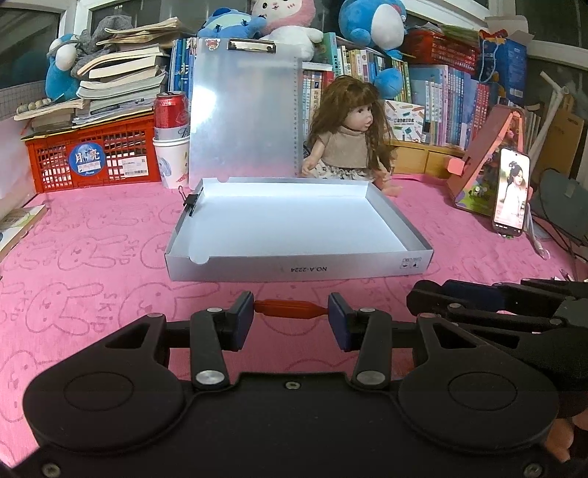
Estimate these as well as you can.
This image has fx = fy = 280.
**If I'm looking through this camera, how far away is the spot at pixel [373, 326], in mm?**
87 millimeters

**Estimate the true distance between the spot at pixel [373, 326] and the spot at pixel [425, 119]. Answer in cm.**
67.2 centimeters

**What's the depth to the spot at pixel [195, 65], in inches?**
17.4 inches

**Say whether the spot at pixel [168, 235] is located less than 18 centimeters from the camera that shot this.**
nope

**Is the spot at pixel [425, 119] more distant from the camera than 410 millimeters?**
yep

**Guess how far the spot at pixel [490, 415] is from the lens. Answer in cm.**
3.7 centimeters

